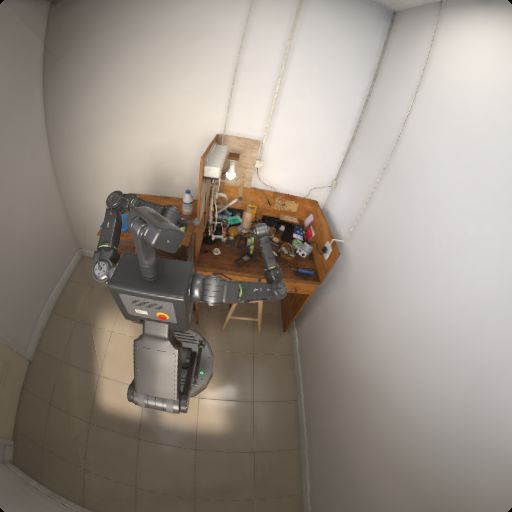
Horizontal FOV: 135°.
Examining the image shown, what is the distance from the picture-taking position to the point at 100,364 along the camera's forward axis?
123.9 cm

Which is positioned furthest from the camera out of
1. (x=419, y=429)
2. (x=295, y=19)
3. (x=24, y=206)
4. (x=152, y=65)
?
(x=24, y=206)

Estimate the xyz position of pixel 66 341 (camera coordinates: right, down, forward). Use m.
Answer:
(-1.617, 0.730, 1.243)

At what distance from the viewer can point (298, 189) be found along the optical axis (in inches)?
58.45

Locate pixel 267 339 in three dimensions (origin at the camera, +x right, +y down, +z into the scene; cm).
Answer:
(9.8, 71.5, 175.9)

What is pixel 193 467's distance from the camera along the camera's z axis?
0.91 metres

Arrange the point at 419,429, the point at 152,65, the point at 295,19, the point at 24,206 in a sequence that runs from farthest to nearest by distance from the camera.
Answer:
the point at 24,206 → the point at 152,65 → the point at 295,19 → the point at 419,429

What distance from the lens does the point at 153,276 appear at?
65.2 cm

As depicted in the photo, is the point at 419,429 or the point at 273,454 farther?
the point at 273,454

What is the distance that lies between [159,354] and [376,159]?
1391 millimetres

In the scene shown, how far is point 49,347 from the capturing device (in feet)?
3.73

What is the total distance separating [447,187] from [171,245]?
3.013 ft

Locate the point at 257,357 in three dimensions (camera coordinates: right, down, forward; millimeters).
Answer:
(12, 823, 1625)

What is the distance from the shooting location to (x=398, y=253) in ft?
2.51

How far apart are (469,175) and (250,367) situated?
5.781 feet

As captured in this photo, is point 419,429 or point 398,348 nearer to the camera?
point 419,429

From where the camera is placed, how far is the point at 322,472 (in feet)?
2.62

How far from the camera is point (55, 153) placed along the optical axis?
1.09 meters

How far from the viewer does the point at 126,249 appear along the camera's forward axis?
1.20 meters

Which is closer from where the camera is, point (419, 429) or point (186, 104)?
point (419, 429)

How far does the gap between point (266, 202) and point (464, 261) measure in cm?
129.2

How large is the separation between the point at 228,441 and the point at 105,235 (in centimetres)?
147.4

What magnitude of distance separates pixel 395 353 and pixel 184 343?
4.124 ft
